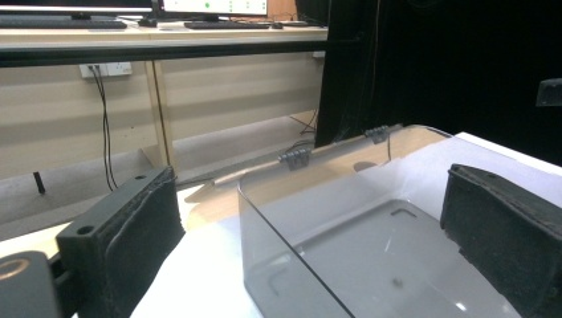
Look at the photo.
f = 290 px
Between the point at (391,233) and the point at (139,90), the one more in the foreground is the point at (391,233).
In this image, the depth of the point at (541,147) is roughly 98.3cm.
From where the picture was taken, the point at (339,293) is about 23.4cm away.
The point at (55,174) is at a depth of 151.1cm.
From where the picture was taken, the point at (49,130) is about 107.6cm away.
The depth at the point at (540,153) is 98.5cm.
Straight-line distance, the point at (49,130) to the point at (55,174): 57.4cm.
A string stretched from the point at (339,293) to the point at (541,147) would measure 114.0cm.
